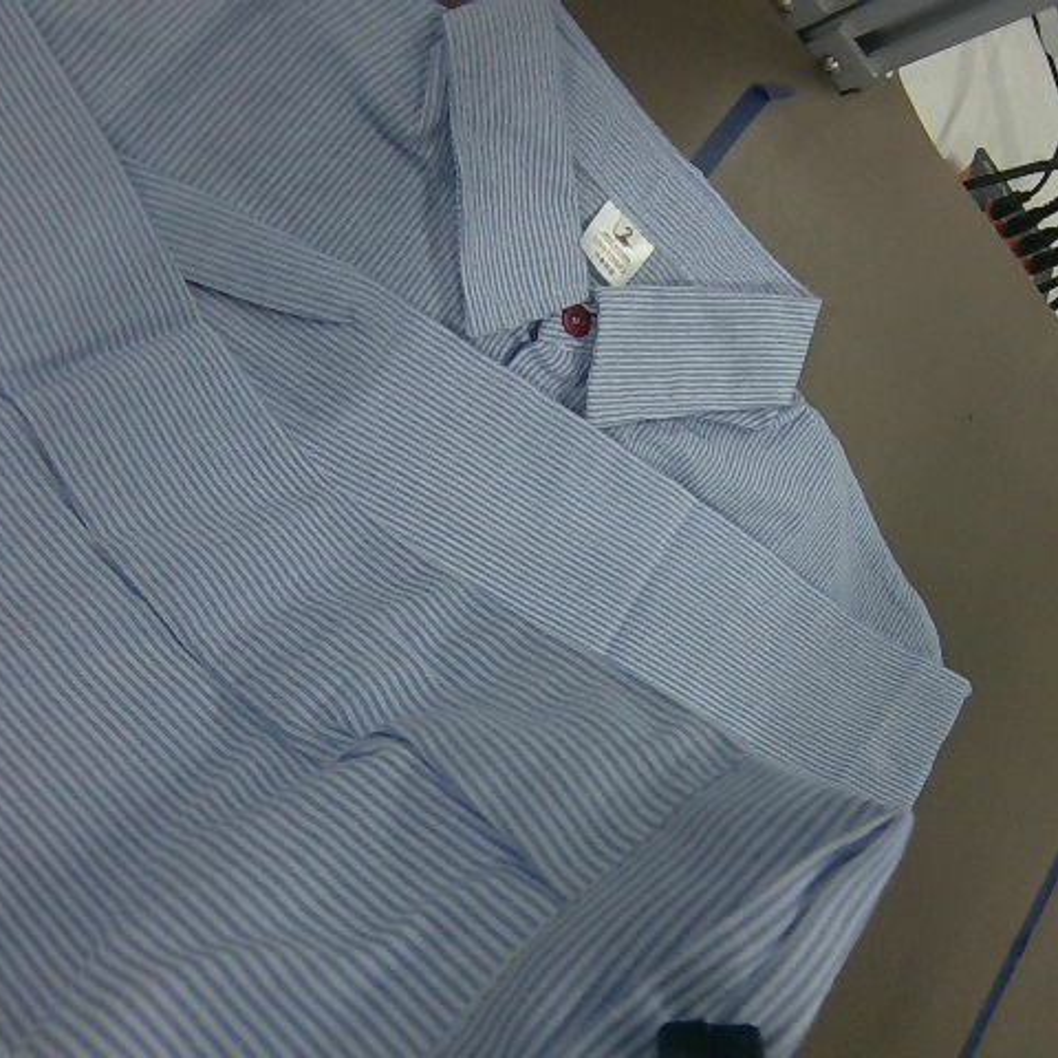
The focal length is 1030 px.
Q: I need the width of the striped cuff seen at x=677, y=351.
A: 4.7 cm.
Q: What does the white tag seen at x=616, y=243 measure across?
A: 2.5 cm.
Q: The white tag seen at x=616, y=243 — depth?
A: 38.5 cm.
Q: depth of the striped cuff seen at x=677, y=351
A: 39.9 cm.
